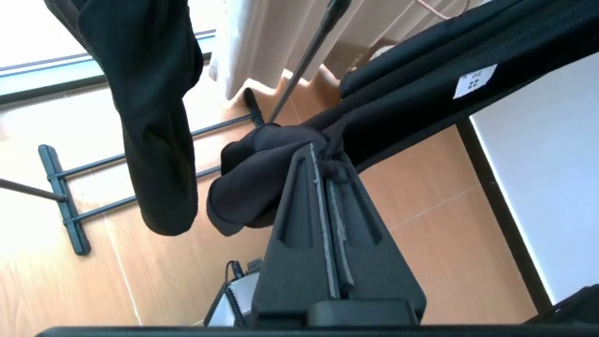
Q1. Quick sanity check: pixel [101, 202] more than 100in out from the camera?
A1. no

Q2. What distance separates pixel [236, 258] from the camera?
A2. around 45.3in

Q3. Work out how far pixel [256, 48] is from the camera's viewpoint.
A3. around 40.0in

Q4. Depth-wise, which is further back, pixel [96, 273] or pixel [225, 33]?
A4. pixel [96, 273]

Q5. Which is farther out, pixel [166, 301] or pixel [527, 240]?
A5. pixel [527, 240]

